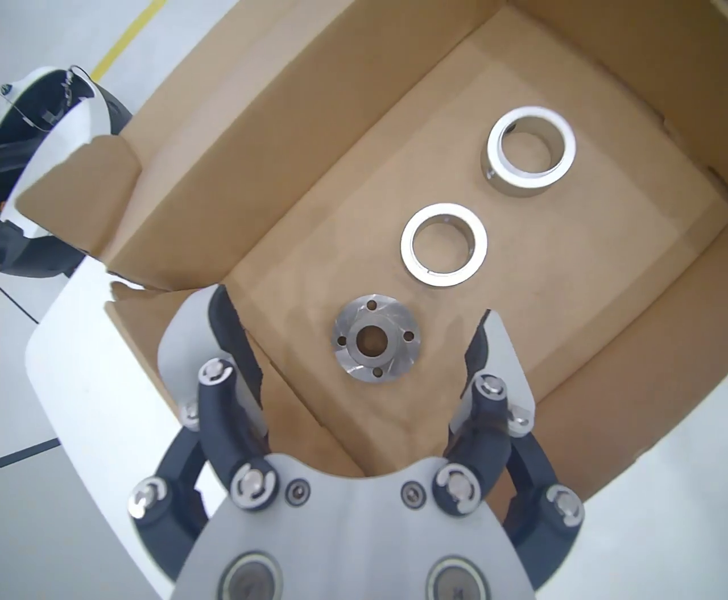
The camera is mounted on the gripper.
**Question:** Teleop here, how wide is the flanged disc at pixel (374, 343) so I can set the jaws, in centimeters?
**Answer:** Maybe 5.4 cm.

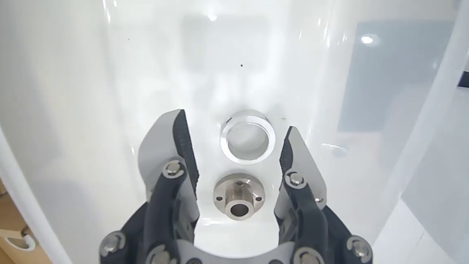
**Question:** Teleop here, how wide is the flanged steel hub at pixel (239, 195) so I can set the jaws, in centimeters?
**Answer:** Maybe 5.5 cm.

